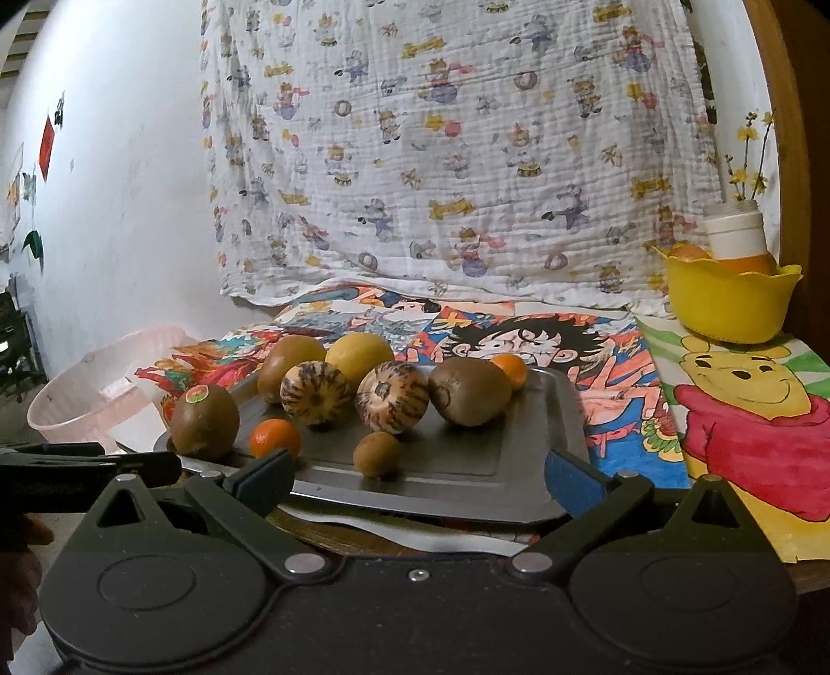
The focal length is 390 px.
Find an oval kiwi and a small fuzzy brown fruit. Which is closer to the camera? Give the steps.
Oval kiwi: at (470, 392), depth: about 26.3 cm
Small fuzzy brown fruit: at (376, 453), depth: about 22.1 cm
Comparison: 22.1 < 26.3
Closer: small fuzzy brown fruit
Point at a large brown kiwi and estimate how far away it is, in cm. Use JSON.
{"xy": [205, 422], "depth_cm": 23.1}
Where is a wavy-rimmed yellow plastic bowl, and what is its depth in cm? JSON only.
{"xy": [727, 301], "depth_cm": 32.8}
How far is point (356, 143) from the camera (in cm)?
58.5
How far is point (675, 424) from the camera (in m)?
0.211
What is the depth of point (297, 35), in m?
0.539
